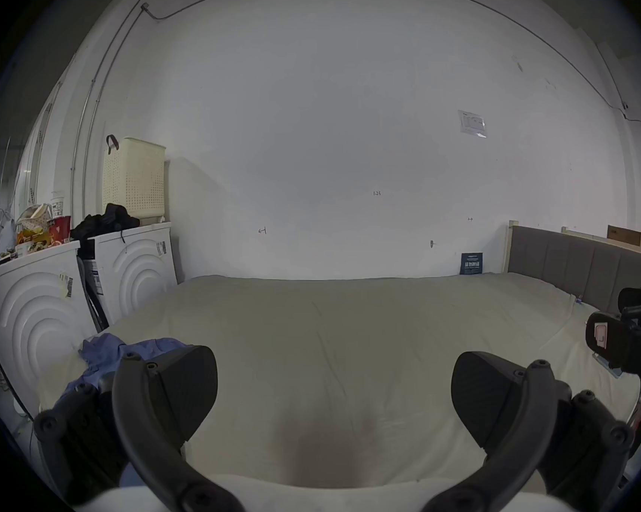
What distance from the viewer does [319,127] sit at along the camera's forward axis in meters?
1.03

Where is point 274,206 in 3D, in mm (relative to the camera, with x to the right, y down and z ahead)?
(-255, -274, 1139)

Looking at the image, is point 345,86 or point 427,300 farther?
point 345,86

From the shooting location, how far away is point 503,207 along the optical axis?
1015 millimetres

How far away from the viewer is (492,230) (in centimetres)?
105.6

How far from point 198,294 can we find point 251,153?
0.81m

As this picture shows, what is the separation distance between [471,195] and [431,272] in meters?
0.55

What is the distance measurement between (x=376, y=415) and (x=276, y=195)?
42.86 inches

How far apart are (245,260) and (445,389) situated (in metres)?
1.15

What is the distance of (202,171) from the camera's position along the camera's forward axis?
1.13m

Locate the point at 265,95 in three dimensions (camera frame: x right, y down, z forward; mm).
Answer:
(-345, -955, 1006)

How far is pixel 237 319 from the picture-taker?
0.68 metres

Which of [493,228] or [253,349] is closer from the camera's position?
[253,349]

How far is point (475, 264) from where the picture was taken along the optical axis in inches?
43.71

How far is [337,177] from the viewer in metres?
1.08

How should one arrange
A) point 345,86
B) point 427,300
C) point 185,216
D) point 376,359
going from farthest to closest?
point 185,216, point 345,86, point 427,300, point 376,359

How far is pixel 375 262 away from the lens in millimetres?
1157

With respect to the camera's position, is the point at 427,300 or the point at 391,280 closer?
the point at 427,300

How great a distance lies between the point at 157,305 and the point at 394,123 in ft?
4.94

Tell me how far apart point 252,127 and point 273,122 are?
0.13 m

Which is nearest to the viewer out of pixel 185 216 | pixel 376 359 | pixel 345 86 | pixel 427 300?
pixel 376 359

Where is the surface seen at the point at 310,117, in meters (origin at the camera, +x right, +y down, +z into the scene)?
(-0.067, -0.777, 1.022)

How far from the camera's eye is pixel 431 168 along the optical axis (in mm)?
1026
